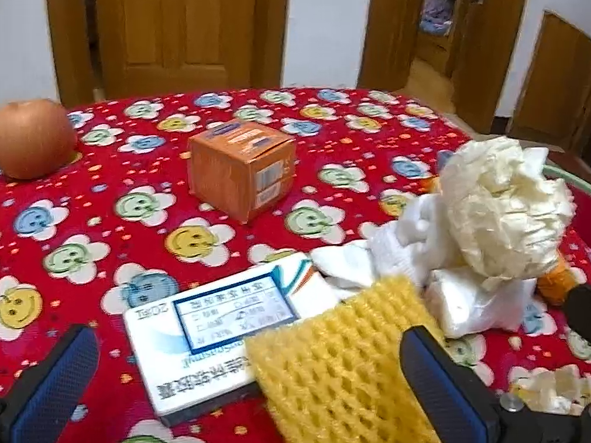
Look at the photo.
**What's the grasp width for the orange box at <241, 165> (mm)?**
66 millimetres

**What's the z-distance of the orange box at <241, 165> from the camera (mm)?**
194 millimetres

